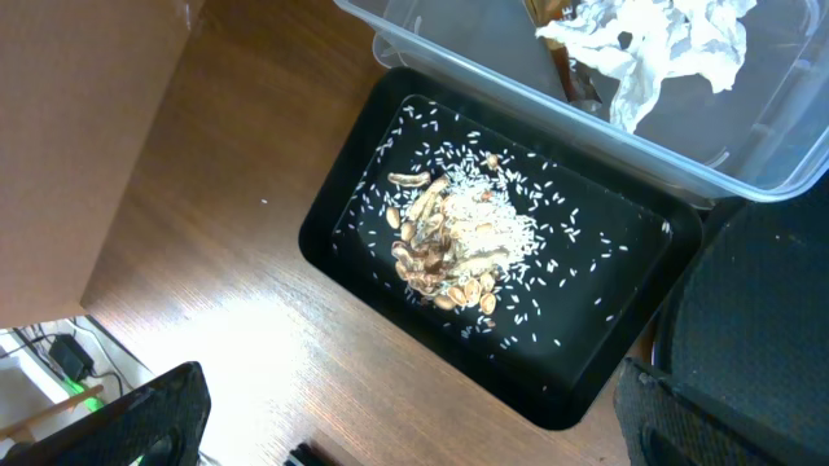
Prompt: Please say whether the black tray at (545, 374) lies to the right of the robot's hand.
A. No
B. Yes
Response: B. Yes

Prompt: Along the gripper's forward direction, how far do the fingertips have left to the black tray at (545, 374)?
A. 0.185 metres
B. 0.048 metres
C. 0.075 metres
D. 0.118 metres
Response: A. 0.185 metres

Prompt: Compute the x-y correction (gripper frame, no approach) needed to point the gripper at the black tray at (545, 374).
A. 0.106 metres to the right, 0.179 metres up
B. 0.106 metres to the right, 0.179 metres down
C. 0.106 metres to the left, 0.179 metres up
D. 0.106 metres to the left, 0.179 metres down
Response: B. 0.106 metres to the right, 0.179 metres down

